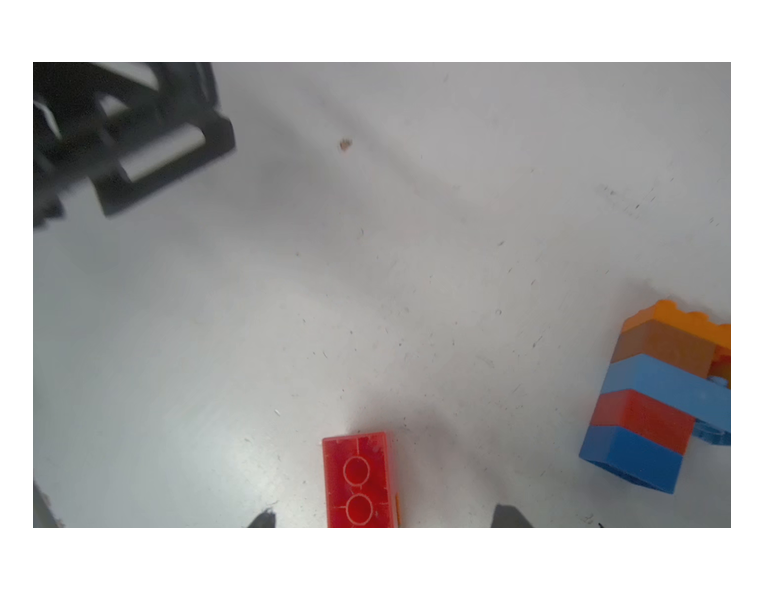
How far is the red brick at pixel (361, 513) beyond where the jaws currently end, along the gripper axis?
That'd be 1.6 inches.

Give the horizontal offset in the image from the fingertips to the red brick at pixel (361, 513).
0.2 inches to the left, more or less.

